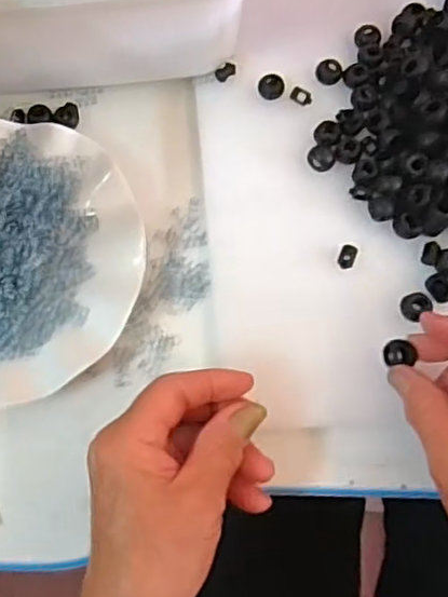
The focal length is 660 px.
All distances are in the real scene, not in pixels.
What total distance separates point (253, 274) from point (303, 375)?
68 mm

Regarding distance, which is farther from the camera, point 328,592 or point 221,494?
point 328,592

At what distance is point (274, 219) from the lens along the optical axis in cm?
42.9

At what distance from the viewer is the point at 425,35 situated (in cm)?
47.2

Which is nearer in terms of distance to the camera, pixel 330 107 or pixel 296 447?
pixel 296 447

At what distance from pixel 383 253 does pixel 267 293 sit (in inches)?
3.00

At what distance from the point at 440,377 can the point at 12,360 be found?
0.790 feet

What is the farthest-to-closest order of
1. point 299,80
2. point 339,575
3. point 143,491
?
point 339,575 > point 299,80 > point 143,491

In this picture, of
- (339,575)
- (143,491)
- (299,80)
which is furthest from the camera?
(339,575)

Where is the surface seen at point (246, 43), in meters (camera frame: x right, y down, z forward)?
(0.016, -0.182, 0.464)

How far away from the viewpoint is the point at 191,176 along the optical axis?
17.57 inches

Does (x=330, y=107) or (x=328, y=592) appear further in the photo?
(x=328, y=592)

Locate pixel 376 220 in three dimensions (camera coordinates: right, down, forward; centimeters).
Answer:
(9.5, -5.0, 42.9)

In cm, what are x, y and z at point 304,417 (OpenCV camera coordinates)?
(4.5, 6.8, 40.0)

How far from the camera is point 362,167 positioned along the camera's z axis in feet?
1.44

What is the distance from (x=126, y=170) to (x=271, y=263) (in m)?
0.12

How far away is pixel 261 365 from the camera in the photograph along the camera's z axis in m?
0.41

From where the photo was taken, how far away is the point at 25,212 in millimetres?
397

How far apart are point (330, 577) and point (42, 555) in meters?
0.23

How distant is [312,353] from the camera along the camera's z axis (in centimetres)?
40.6

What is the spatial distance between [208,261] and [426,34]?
22.9cm

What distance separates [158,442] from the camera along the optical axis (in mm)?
318

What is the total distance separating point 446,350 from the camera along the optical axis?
0.37 metres
